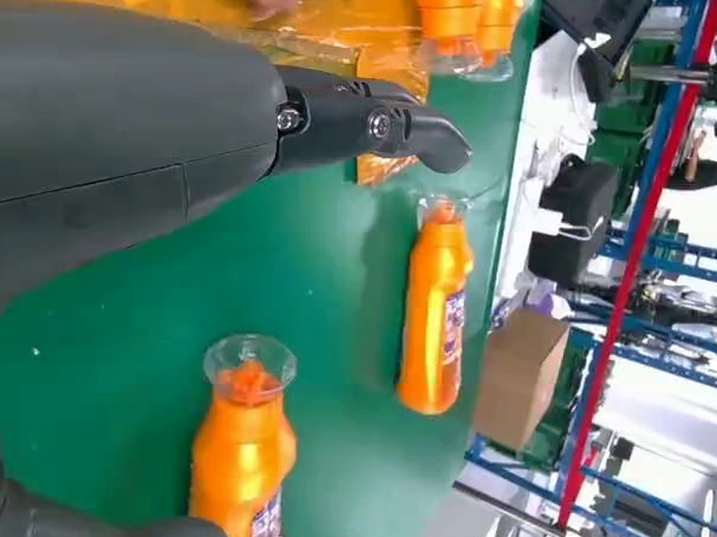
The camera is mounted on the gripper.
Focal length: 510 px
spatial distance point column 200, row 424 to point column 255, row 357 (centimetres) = 7.5
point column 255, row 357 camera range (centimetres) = 37.0
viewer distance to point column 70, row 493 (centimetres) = 30.8
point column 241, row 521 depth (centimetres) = 36.1
